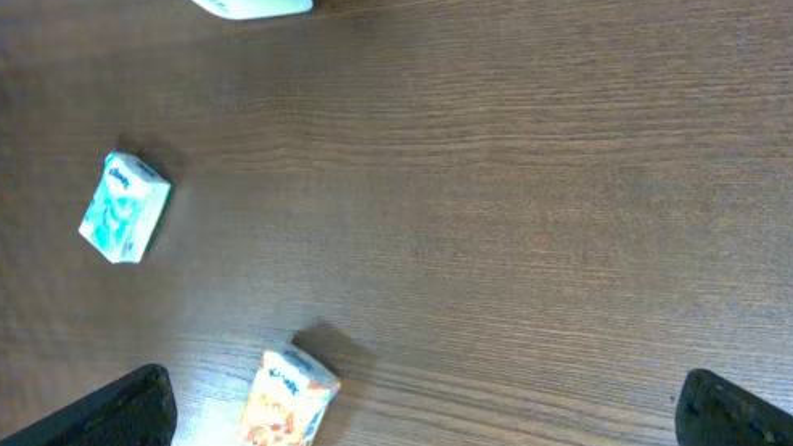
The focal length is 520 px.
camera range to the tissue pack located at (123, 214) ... 0.405 meters.
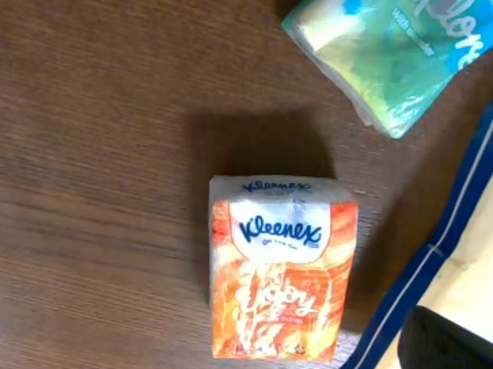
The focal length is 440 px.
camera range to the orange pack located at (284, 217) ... 0.154 meters.
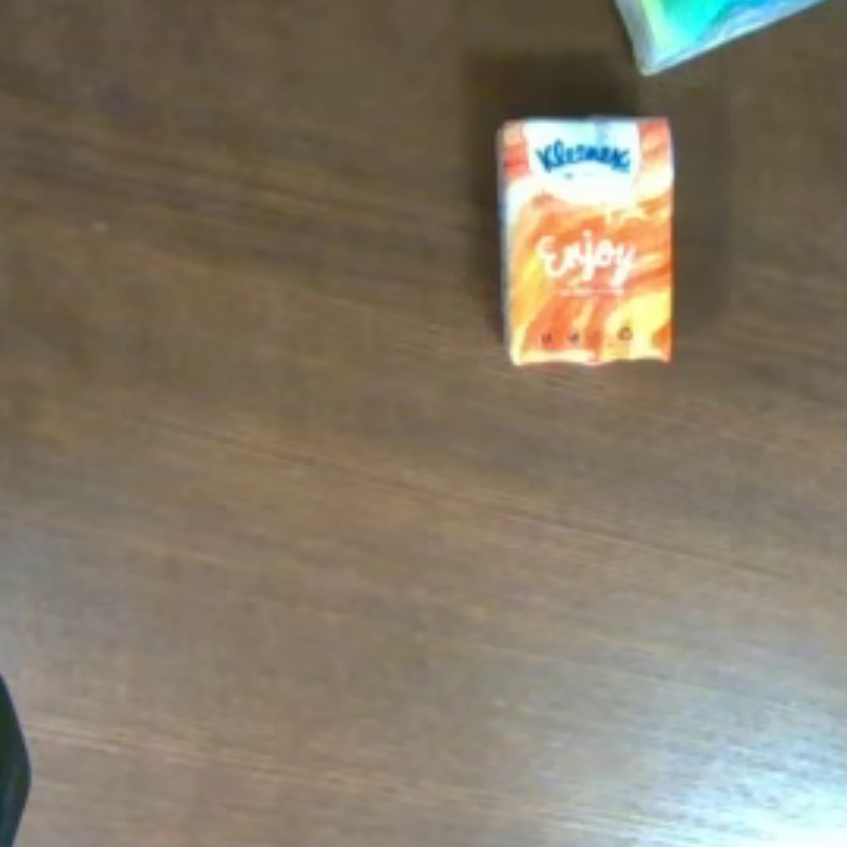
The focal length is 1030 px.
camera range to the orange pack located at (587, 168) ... 0.308 meters.
